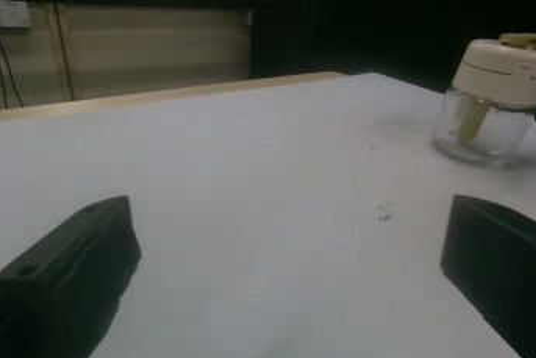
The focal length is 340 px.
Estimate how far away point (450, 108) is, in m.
0.36
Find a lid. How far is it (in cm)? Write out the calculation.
Pixel: (507, 71)
Edge pixels: (497, 102), (517, 34)
Size in the image = sqrt((517 - 497)**2 + (102 - 34)**2) = 71 px
True size ~ 6.1 cm
Depth = focal length * true size / size in the image = 340 * 6.1 / 71 = 29.2 cm
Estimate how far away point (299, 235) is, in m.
0.23
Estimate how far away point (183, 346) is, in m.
0.15
